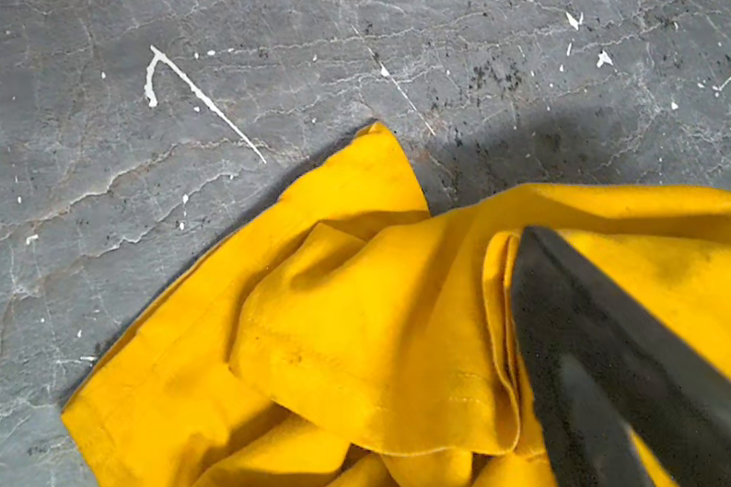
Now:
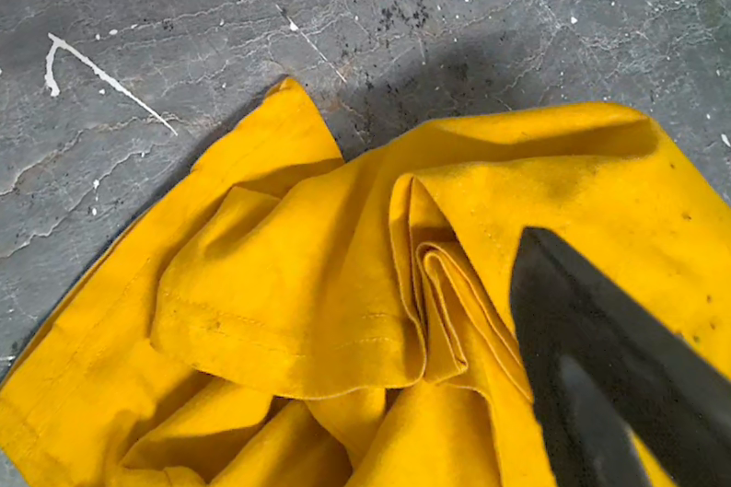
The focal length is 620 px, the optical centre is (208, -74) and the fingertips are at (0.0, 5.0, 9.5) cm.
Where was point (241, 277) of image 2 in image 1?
[325, 314]
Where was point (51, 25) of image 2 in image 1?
[153, 38]
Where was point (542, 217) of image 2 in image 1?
[650, 296]
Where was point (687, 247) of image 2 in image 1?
out of view
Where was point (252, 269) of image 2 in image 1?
[337, 308]
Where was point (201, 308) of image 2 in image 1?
[283, 340]
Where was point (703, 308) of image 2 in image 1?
out of view
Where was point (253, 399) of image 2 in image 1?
[330, 443]
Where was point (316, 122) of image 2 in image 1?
[404, 171]
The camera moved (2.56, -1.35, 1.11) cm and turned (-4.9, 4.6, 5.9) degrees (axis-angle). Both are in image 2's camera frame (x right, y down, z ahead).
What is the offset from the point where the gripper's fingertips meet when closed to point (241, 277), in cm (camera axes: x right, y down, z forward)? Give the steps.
Same point in image 1: (325, 314)
Lens distortion: small
Without the rotation = (325, 314) rotated by (4.9, -4.6, -5.9) degrees = (304, 229)
Parallax in x = 304 - 241 = 63 px
Pixels from centre = 304 - 208 = 96 px
Depth = (focal length · move right - pixels from centre · move ahead) / parallax = (620 · 2.56 - 96 · 1.11) / 63 = (1587.2 - 106.56) / 63 = 1480.64 / 63 = 23.5 cm
Right of the camera ≈ 1.3 cm
Down from the camera ≈ 12.5 cm
Offset = (right, down, depth) - fingertips = (1.3, 12.5, 23.5) - (0.0, 5.0, 9.5) = (1.3, 7.5, 14.0) cm
Is that point where the fingertips would close? no
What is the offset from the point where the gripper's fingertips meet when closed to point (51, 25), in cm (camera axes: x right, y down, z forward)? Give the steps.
Same point in image 1: (153, 38)
Lens distortion: small
Without the rotation = (153, 38) rotated by (4.9, -4.6, -5.9) degrees = (113, -8)
Parallax in x = 113 - 51 = 62 px
Pixels from centre = 113 - 208 = -95 px
Depth = (focal length · move right - pixels from centre · move ahead) / parallax = (620 · 2.56 - (-95) · 1.11) / 62 = (1587.2 - (-105.45)) / 62 = 1692.65 / 62 = 27.3 cm
Right of the camera ≈ -7.0 cm
Down from the camera ≈ 4.1 cm
Offset = (right, down, depth) - fingertips = (-7.0, 4.1, 27.3) - (0.0, 5.0, 9.5) = (-7.0, -0.9, 17.8) cm
Is that point where the fingertips would close? no
